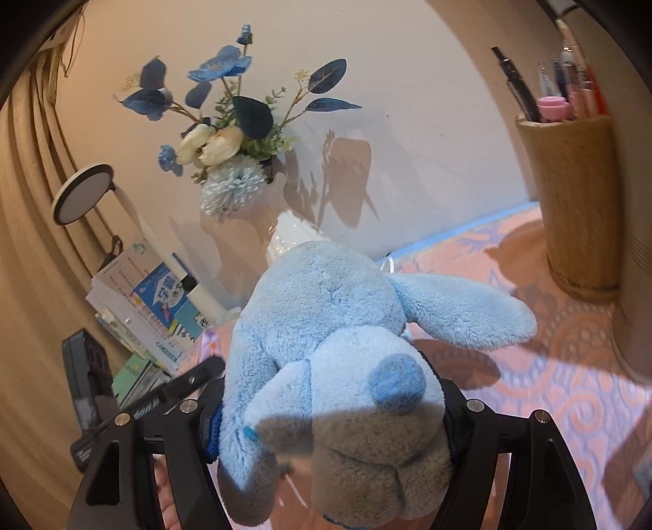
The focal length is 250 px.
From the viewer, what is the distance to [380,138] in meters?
0.265

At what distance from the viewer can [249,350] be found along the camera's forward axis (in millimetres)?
88

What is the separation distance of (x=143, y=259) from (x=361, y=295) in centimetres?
61.6

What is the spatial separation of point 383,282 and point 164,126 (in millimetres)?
503

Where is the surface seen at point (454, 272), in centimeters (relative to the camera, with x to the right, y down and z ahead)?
(11.9, -1.5, 21.7)

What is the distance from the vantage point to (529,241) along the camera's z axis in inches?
6.85

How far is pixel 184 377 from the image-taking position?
0.584ft

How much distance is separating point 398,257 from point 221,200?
23.3cm

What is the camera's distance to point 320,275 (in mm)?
97

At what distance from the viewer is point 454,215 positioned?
0.964 ft

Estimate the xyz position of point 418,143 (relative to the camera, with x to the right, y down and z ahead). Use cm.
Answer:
(10.9, -17.6, 25.4)

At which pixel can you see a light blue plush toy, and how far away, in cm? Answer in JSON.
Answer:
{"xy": [326, 326], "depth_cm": 8.7}

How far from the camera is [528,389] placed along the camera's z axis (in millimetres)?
99

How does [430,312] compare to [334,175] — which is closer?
[430,312]

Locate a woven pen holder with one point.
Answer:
[579, 204]

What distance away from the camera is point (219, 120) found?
8.80 inches

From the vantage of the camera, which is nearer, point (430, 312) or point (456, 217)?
point (430, 312)

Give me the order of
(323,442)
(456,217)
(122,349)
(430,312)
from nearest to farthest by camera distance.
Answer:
(323,442)
(430,312)
(456,217)
(122,349)

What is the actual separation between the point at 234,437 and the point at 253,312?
4.9 cm
